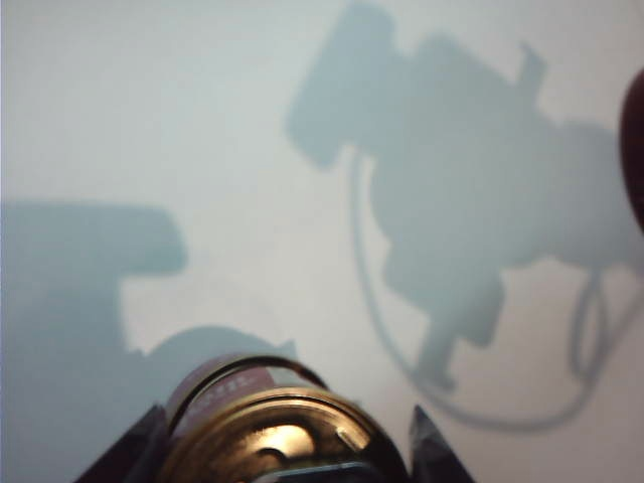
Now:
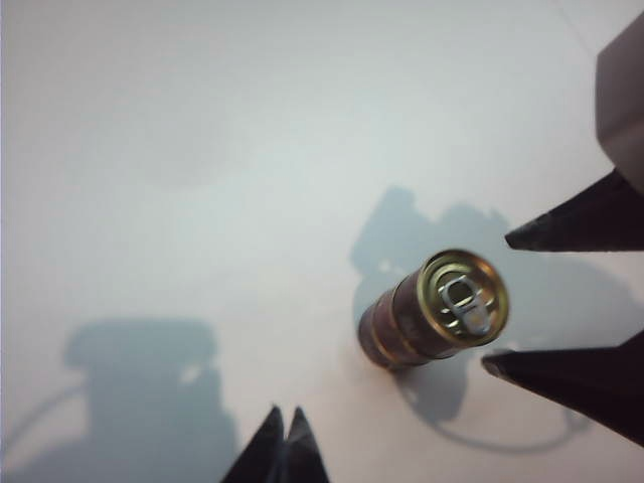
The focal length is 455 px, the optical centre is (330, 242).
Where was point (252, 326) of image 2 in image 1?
out of view
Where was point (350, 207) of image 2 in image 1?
[115, 151]
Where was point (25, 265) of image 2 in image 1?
out of view
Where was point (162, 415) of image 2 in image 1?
out of view
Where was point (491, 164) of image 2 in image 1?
[399, 35]
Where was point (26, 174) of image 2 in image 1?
out of view
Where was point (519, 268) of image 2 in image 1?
[457, 225]
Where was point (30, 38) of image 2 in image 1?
out of view
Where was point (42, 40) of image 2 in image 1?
out of view
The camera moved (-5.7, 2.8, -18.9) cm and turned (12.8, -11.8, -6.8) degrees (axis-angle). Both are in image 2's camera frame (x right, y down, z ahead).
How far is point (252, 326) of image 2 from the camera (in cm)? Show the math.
In image 1: out of view, so can't triangulate
Estimated depth ~ 32.6 cm
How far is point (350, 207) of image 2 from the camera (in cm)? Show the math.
In image 1: (115, 151)
Lens distortion: small
Without the rotation = (115, 151) rotated by (-12.8, 11.8, 6.8) degrees = (230, 239)
Parallax in x = 230 - 350 = -120 px
Pixels from centre = 230 - 330 = -100 px
Depth = (focal length * move right - pixels from centre * move ahead) / parallax = (455 * (-5.7) - (-100) * (-18.9)) / (-120) = (-2593.5 - 1890) / (-120) = -4483.5 / (-120) = 37.4 cm
